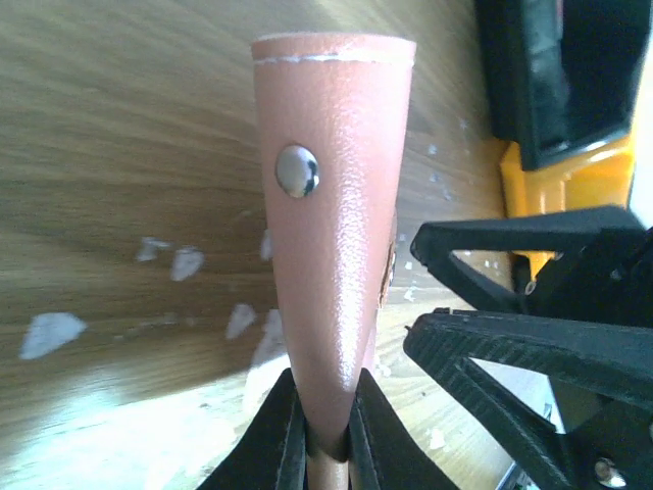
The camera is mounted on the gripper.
depth of the point at column 481, row 435 (mm): 371
viewer distance to the point at column 113, row 197 (mm): 90
viewer distance to the point at column 614, row 265 (mm): 145
the point at column 315, row 336 range from camera (mm): 60
